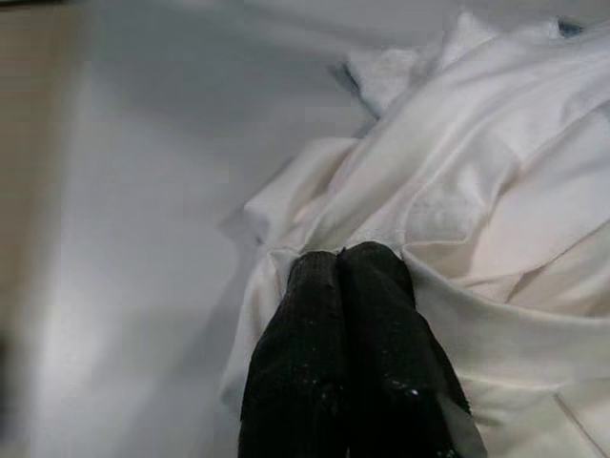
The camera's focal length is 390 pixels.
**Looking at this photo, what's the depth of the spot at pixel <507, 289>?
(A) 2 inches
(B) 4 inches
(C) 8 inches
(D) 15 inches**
B

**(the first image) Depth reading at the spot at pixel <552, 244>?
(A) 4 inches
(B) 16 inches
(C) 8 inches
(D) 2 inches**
A

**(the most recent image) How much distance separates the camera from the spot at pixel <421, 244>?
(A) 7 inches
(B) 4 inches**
B

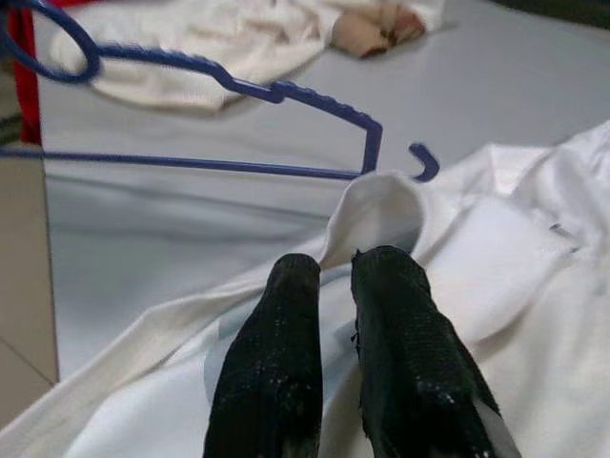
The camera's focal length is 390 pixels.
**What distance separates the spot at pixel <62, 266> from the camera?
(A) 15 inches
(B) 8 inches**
B

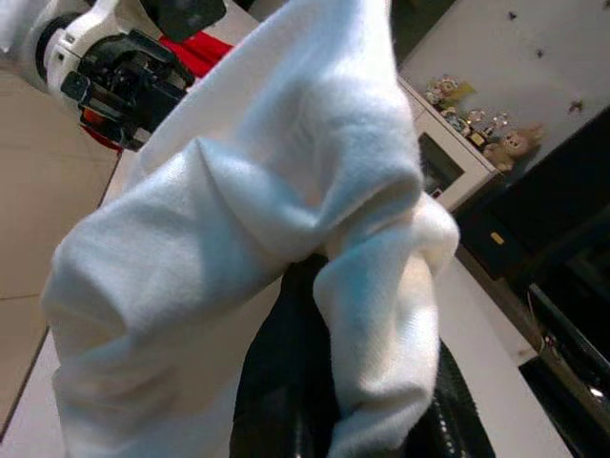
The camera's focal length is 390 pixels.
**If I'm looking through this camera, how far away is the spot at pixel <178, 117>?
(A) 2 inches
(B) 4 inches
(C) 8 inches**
B

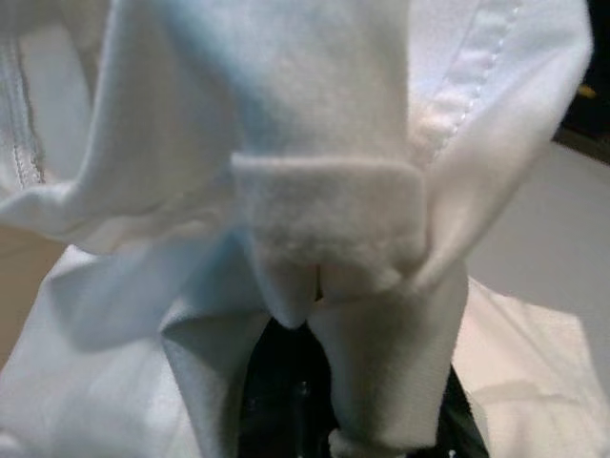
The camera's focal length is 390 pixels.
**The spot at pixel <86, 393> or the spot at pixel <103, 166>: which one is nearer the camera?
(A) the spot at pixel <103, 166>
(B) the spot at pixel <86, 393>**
A

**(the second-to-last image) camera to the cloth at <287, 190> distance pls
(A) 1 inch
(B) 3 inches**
B

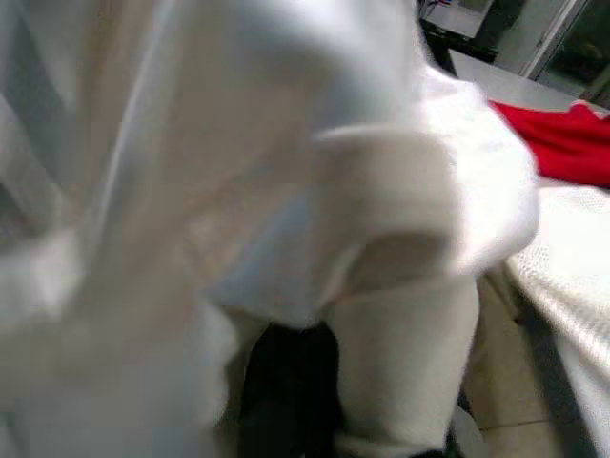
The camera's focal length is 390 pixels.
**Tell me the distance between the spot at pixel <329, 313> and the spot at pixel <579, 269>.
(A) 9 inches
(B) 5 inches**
A

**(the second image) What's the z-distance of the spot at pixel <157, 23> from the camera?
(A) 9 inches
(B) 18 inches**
B

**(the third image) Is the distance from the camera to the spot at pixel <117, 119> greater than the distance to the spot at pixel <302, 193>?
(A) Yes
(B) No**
A

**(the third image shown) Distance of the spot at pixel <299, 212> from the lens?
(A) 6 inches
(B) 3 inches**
B

